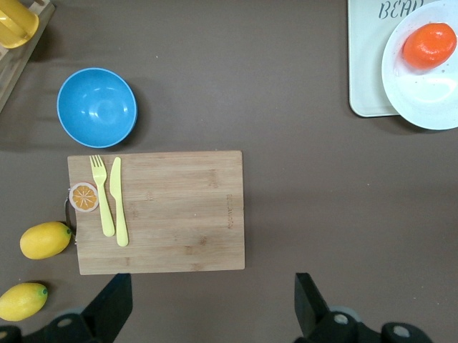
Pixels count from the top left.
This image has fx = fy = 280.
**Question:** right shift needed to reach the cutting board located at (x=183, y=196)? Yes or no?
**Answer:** No

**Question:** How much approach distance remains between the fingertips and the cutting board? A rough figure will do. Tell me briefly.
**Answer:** Around 370 millimeters to go.

